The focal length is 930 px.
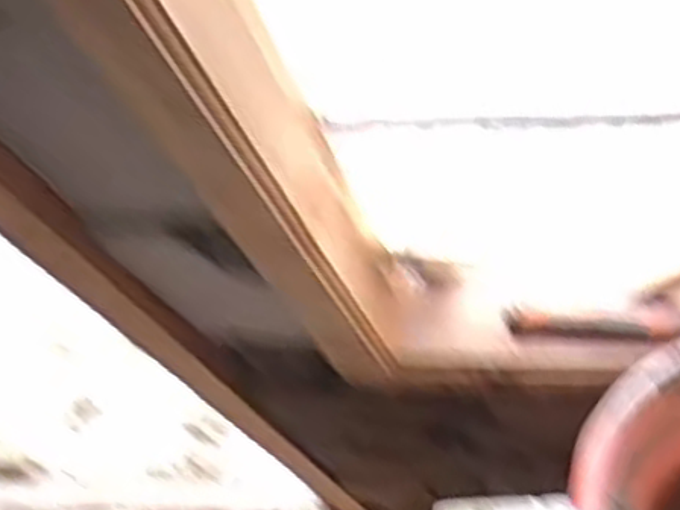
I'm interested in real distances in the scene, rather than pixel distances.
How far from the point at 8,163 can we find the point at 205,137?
17.3cm

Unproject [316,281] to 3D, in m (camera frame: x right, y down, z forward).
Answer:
(-0.012, 0.023, 0.752)

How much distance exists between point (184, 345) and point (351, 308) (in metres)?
0.207

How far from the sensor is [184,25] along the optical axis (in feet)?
1.832

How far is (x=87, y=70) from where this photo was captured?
59.8cm

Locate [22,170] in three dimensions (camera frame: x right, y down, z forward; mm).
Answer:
(-196, -49, 729)

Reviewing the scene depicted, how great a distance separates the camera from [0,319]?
1.984m

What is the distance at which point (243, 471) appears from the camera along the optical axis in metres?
1.677

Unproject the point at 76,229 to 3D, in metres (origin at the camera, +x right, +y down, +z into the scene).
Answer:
(-0.176, -0.011, 0.774)

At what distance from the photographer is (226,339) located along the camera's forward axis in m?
0.920

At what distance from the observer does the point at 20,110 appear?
68.3 cm

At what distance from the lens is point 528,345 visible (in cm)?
83.4

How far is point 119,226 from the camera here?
2.544 ft

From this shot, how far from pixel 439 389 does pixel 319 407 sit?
160 millimetres

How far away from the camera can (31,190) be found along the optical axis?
2.436 feet
